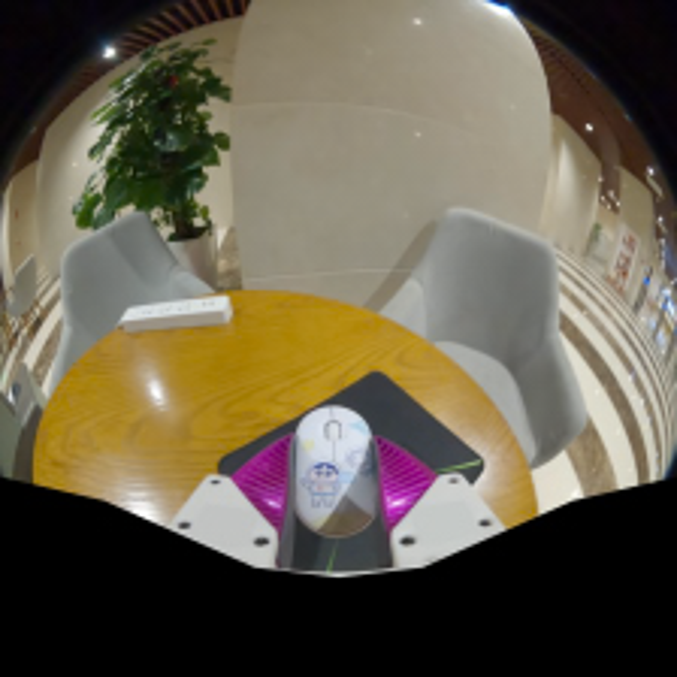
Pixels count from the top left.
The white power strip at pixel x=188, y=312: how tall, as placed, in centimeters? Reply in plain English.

As it sits, the white power strip at pixel x=188, y=312 is 3.0 centimeters tall.

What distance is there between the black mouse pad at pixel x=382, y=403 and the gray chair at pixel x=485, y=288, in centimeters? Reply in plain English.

Taking depth into account, the black mouse pad at pixel x=382, y=403 and the gray chair at pixel x=485, y=288 are 73.0 centimeters apart.

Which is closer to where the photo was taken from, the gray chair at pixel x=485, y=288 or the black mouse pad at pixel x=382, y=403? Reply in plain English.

Checking the gray chair at pixel x=485, y=288 against the black mouse pad at pixel x=382, y=403, the one with less depth is the black mouse pad.

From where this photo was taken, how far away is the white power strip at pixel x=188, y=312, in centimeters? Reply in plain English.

The distance from the camera to the white power strip at pixel x=188, y=312 is 40.2 centimeters.

